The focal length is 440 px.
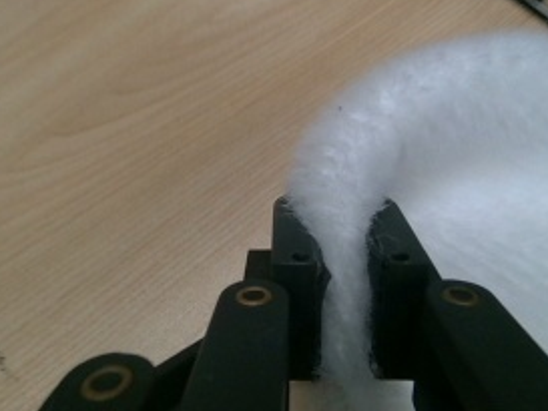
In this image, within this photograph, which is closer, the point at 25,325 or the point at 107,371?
the point at 107,371

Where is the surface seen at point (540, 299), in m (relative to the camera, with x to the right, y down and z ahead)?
(0.082, 0.029, 0.131)

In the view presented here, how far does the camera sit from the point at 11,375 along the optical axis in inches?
6.06

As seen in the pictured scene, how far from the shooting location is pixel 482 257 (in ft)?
0.461

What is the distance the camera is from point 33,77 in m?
0.195

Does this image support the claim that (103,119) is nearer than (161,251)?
No

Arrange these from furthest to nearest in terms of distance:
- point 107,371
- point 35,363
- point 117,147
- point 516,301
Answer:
point 117,147 → point 35,363 → point 516,301 → point 107,371

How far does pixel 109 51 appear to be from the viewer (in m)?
0.197

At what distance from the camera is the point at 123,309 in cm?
15.9

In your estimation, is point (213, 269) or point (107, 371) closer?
point (107, 371)

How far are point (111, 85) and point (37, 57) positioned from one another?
0.132ft

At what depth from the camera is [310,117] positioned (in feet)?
0.588

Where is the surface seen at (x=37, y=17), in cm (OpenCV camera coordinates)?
(-11.2, -8.9, 20.6)

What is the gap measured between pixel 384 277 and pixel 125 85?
15.4cm

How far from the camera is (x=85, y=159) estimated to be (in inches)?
7.07

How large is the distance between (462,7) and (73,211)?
0.189 metres

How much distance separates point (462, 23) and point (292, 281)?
0.543ft

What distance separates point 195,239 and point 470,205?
0.330ft

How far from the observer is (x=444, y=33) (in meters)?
0.188

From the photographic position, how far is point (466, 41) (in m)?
0.186

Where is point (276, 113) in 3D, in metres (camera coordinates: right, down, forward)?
(0.001, -0.038, 0.181)

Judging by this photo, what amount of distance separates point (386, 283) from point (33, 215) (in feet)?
0.489

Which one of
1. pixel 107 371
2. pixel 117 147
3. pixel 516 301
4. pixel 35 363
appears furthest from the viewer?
pixel 117 147
